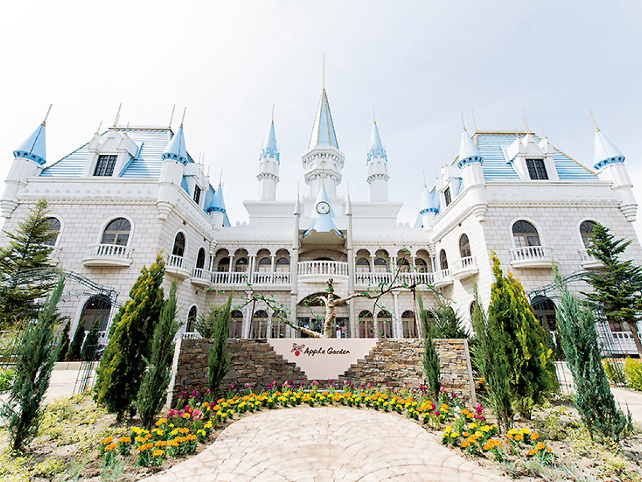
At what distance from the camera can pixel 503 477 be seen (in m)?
3.98

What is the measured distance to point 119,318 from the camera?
303 inches

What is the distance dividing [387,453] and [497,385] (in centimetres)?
279

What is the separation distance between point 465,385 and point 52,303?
939 centimetres

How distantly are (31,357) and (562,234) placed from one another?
20.5 metres

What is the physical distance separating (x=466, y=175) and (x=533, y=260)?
551 centimetres

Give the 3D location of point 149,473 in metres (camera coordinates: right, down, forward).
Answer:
(-2.47, 3.36, 4.17)

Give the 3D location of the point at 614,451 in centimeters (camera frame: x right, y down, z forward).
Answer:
(479, 343, 456)

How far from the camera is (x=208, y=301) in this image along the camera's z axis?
19.3 metres

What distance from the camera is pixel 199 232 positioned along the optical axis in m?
19.1

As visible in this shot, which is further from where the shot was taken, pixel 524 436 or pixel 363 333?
pixel 363 333

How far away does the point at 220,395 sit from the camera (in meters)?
7.61

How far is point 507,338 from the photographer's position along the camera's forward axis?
6.34 m

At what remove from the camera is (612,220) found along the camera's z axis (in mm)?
14903

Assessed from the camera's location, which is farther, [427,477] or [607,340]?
[607,340]

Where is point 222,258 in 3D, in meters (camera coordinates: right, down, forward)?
(-7.32, 1.33, 21.49)

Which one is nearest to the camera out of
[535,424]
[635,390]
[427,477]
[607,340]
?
[427,477]

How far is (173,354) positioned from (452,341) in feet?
23.6

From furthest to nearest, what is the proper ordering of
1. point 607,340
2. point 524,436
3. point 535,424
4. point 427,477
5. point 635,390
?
point 607,340
point 635,390
point 535,424
point 524,436
point 427,477

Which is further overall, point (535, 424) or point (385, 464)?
point (535, 424)

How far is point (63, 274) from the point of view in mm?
6538

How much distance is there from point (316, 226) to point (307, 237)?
176cm

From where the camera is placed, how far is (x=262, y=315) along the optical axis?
757 inches
